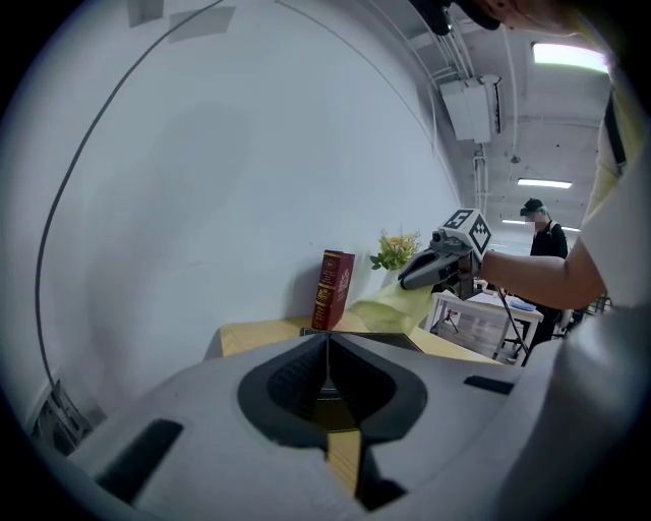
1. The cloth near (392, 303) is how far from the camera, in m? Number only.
0.241
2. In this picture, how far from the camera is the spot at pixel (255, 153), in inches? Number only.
12.4
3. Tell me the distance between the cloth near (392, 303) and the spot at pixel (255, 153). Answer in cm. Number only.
44.7
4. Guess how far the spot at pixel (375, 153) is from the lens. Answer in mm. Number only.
588
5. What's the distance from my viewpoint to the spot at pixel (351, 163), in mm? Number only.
509
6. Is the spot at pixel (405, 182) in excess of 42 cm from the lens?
yes
